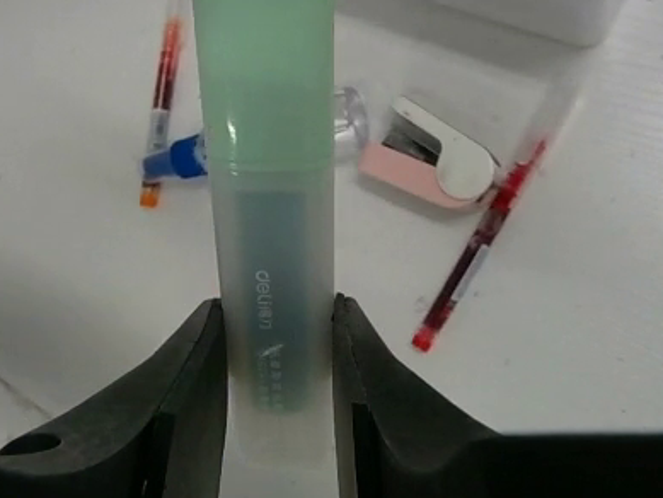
- Which lies at a shorter distance from the camera: the spot at pixel column 161, row 449 or the spot at pixel column 268, row 127? Answer in a sentence.
- Looking at the spot at pixel column 161, row 449 and the spot at pixel column 268, row 127, what sits nearer the lens is the spot at pixel column 161, row 449.
- what depth is the spot at pixel column 253, row 38 at
Report lengths in centimeters. Answer in a sentence.
- The depth of the spot at pixel column 253, row 38 is 10.9 cm.
- What distance separates the spot at pixel column 276, row 490 from the camera, in centimeters? Answer in a sentence.
- The spot at pixel column 276, row 490 lies at roughly 34.8 cm from the camera.
- What distance separates the spot at pixel column 280, row 261 from the camera, in centimeters? Answer in a sentence.
- From the viewpoint of this photo, the spot at pixel column 280, row 261 is 12.7 cm away.
- the depth at the spot at pixel column 394, row 405, in centimeters? Answer in a sentence.
- The spot at pixel column 394, row 405 sits 8.7 cm from the camera.
- Let me know the depth of the spot at pixel column 657, row 249. Report lengths in centimeters. Answer in a sentence.
- Relative to the camera, the spot at pixel column 657, row 249 sits at a depth of 29.2 cm.
